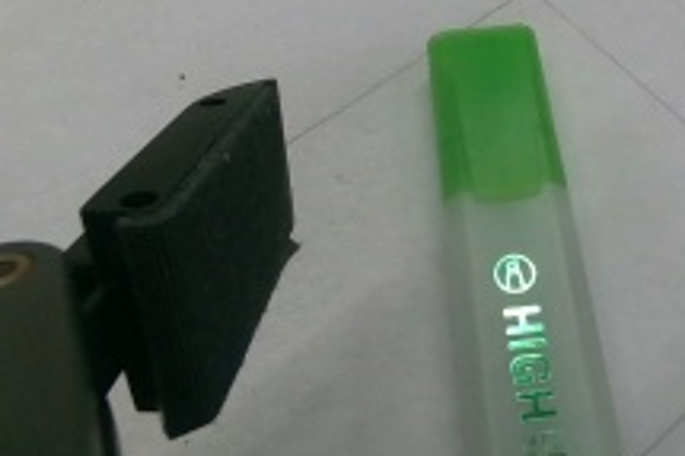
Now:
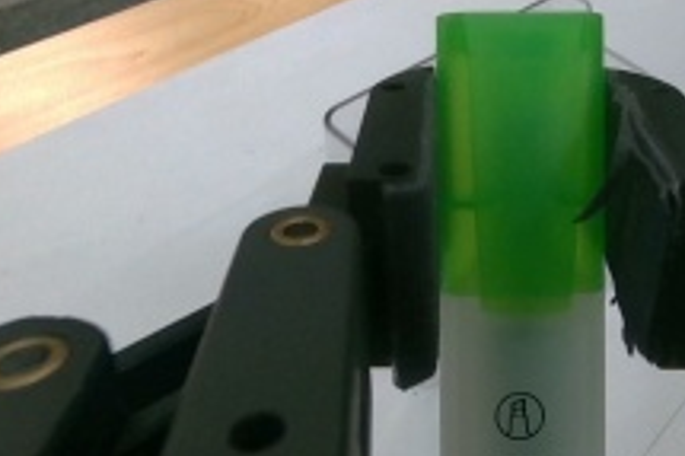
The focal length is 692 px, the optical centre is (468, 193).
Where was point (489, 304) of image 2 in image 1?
moved
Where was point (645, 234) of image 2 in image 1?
on the gripper
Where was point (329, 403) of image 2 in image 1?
on the gripper
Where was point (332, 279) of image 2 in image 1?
on the gripper
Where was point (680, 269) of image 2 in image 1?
on the gripper
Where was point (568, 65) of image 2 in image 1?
moved
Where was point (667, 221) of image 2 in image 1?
on the gripper
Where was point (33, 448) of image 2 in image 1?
on the gripper
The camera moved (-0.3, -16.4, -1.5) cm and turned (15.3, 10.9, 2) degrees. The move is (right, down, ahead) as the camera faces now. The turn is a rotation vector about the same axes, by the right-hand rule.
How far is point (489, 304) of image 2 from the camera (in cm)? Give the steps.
In image 1: it moved, so can't triangulate
Estimated depth ≈ 10.5 cm
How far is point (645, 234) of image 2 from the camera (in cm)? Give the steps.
In image 1: it moves with the camera, so can't triangulate
Estimated depth ≈ 9.1 cm
